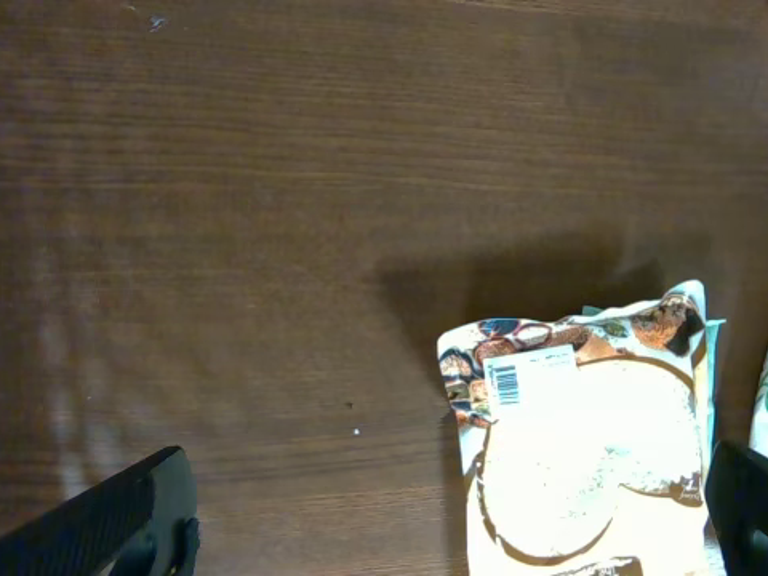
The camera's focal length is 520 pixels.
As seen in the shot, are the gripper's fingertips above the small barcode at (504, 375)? No.
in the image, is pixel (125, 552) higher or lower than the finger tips In the image, pixel (125, 552) appears lower than the finger tips.
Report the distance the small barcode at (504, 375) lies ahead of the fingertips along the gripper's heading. The small barcode at (504, 375) is 0.160 metres ahead.
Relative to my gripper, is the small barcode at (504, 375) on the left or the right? Right, judging by the image.
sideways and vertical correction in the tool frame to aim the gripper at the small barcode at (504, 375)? Move 0.028 metres to the right and 0.091 metres down.
